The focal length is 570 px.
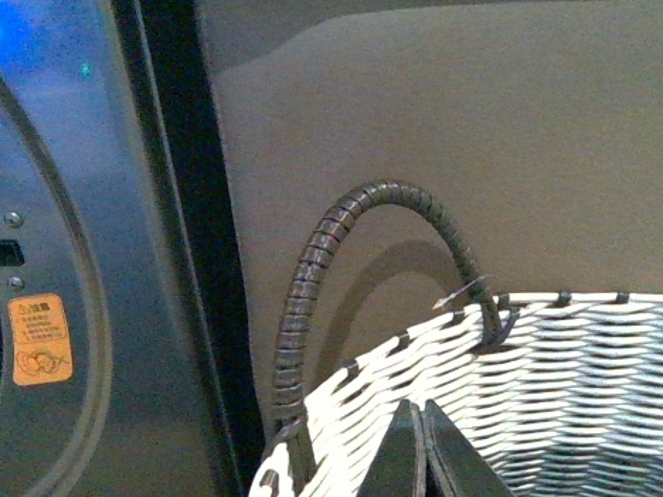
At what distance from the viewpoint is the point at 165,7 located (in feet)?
0.88

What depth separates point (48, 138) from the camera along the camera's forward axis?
10.56 inches

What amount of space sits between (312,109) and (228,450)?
225 millimetres

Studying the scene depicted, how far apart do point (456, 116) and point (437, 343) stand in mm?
112

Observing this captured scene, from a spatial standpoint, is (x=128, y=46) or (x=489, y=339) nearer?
(x=128, y=46)

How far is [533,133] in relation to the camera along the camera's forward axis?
0.906 feet

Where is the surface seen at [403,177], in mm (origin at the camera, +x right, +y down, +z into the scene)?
(37, -36, 289)

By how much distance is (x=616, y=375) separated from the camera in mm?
319

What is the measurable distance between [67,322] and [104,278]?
4.0 centimetres

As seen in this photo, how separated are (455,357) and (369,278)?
0.07m

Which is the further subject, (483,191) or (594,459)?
(594,459)

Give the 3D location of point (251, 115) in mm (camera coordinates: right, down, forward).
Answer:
(-39, -65, 283)

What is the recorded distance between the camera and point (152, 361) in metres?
0.32

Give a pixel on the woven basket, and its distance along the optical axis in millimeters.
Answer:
(612, 394), 325 millimeters

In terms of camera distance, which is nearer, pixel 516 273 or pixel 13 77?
pixel 13 77

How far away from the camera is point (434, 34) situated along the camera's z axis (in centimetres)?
26.1

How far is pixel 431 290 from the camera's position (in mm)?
320

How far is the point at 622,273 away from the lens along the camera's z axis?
30.4cm
